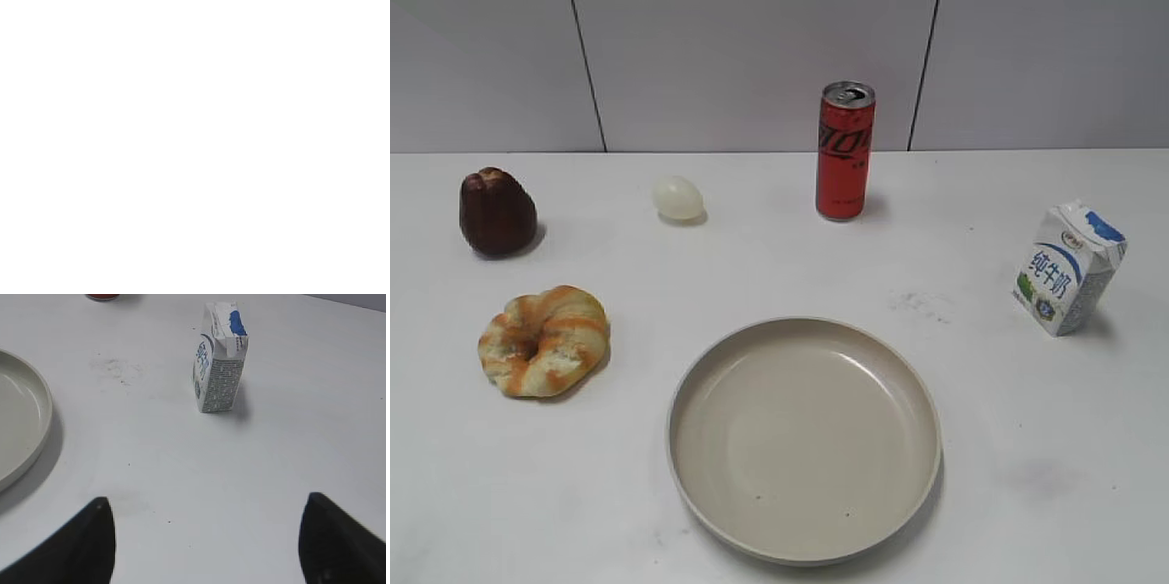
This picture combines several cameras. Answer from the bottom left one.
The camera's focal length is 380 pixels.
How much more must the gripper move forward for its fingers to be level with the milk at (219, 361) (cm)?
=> Something like 28.7 centimeters.
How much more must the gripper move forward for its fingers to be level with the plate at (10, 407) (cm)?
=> Something like 29.5 centimeters.
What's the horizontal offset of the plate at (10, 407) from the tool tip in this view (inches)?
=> It comes to 8.1 inches left.
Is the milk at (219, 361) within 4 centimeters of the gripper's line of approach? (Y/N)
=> Y
